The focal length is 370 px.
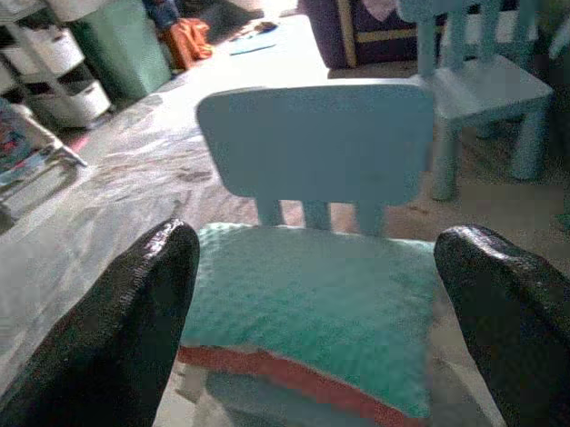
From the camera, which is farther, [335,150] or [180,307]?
[335,150]

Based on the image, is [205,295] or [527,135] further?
[527,135]

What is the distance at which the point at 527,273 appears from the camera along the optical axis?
0.230ft

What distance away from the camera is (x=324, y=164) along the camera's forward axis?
1.909ft

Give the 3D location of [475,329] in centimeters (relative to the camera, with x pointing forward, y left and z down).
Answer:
(8.8, -4.5, 2.8)

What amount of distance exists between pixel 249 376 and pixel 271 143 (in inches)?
15.06

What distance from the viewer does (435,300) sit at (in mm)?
485

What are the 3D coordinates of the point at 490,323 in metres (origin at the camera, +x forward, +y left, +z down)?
(0.080, -0.045, 0.024)

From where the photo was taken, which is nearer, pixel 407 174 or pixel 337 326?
pixel 337 326

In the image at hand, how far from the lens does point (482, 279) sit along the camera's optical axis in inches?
3.22

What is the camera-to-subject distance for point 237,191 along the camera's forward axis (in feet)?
2.238

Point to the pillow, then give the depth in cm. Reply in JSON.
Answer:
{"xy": [314, 304], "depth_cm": 48.2}

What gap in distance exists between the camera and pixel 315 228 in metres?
0.661

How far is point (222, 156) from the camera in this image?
646 millimetres

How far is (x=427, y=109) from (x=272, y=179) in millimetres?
273

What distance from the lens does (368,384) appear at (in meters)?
0.422

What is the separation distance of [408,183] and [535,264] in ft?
1.631
